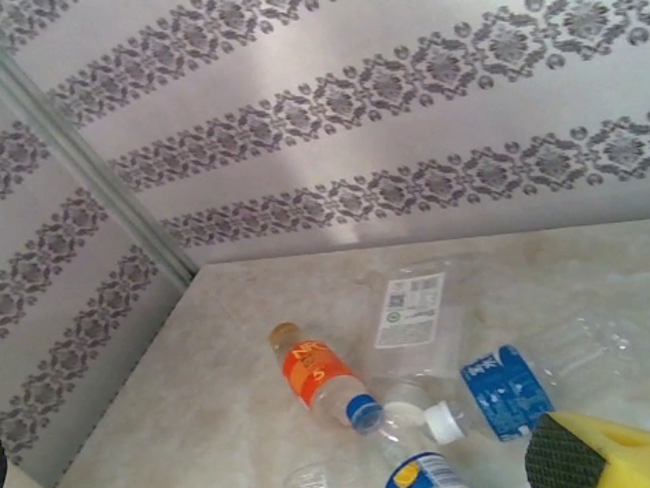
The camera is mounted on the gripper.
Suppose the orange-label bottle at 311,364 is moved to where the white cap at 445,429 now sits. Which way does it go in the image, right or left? right
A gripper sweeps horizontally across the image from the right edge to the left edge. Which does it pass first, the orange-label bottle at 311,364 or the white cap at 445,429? the white cap
